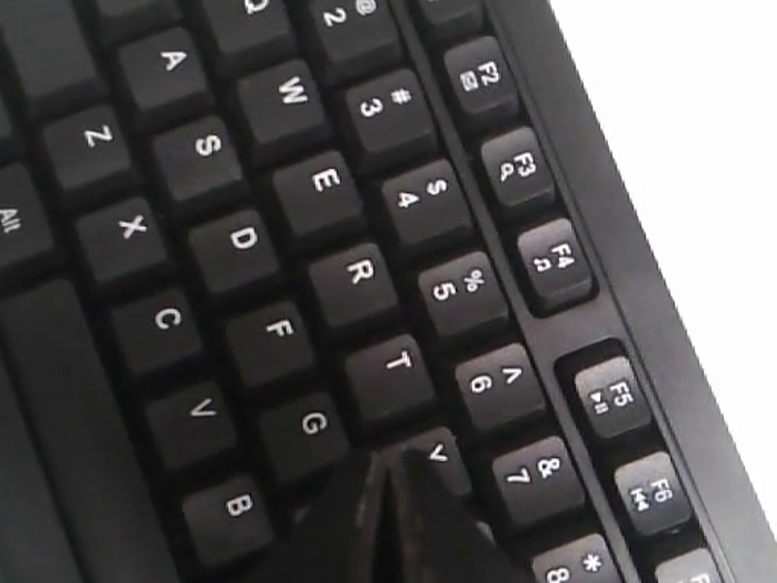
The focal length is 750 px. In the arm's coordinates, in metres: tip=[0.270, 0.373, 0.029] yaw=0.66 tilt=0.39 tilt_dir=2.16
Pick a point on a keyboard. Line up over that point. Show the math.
Keyboard: at (220, 244)
Where the gripper would land: (378, 514)
Gap right in the image ~ -0.032 m
Gap up in the image ~ 0.052 m
Image right, in the arm's axes = (cos(yaw), sin(yaw)) = (cos(0.66), sin(0.66)) = (0.790, 0.613)
Image up, in the arm's axes = (-sin(yaw), cos(yaw)) = (-0.613, 0.790)
Move = gap right * image right + gap up * image up = -0.032 * (0.790, 0.613) + 0.052 * (-0.613, 0.790) = (-0.057, 0.021) m
Target = tip + move = (0.270, 0.373) + (-0.057, 0.021) = (0.213, 0.394) m
Length of the move = sqrt((-0.057)**2 + 0.021**2) = 0.061 m
Lined up before moving (within 0.02 m)? 0.061 >= 0.02, so no
